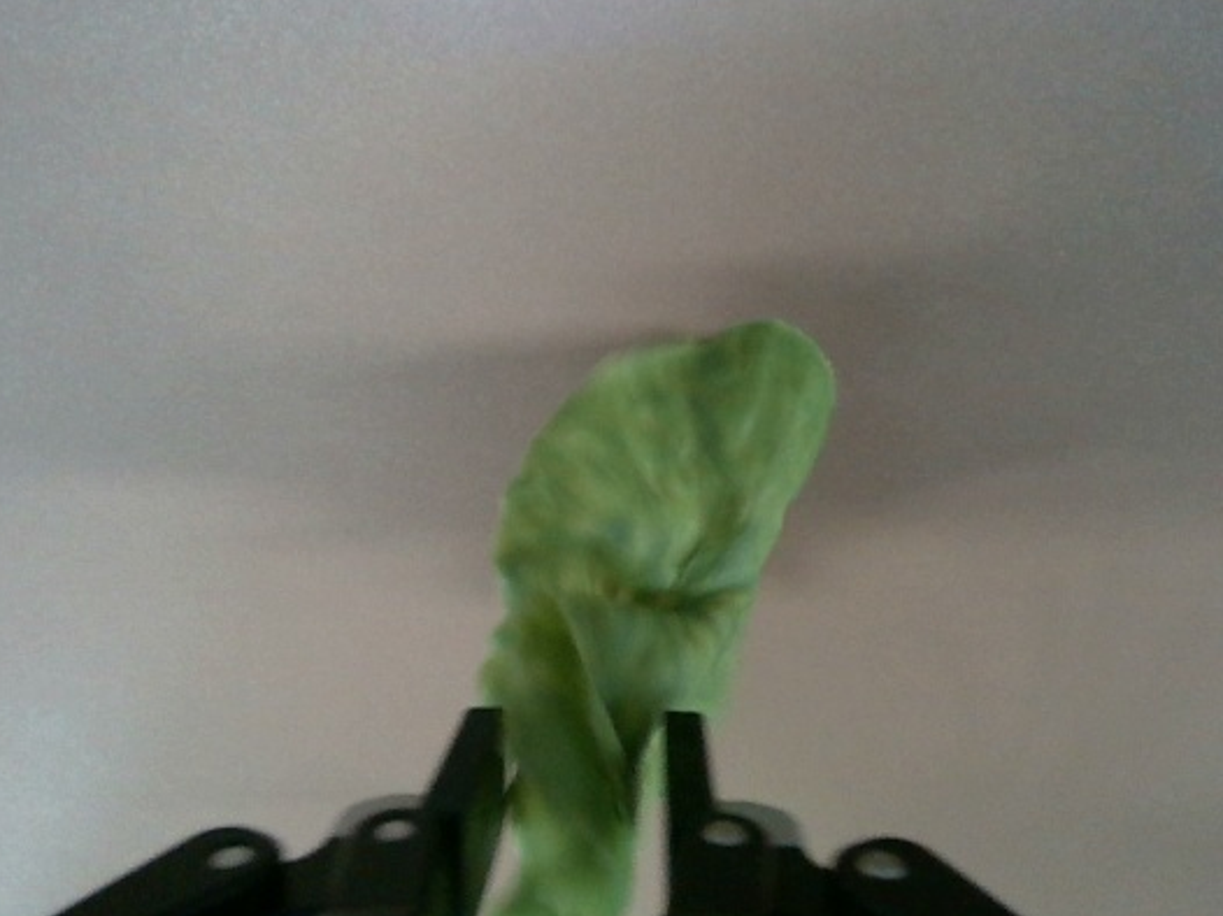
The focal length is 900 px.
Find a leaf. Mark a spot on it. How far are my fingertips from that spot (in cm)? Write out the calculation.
Where the fingertips would meet: pixel (583, 790), depth: about 16.4 cm
Leaf: pixel (638, 580), depth: about 16.9 cm
Forward = object depth - fingertip depth = 16.9 - 16.4 = 0.5 cm
Right of the fingertips: about 1.0 cm
Down from the fingertips: about -3.8 cm
Straight-line distance = sqrt(forward^2 + right^2 + down^2) = sqrt(0.5^2 + 1.0^2 + (-3.8)^2) = 4.0 cm
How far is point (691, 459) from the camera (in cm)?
17.7
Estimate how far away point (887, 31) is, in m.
0.169
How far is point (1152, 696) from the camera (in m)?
0.278
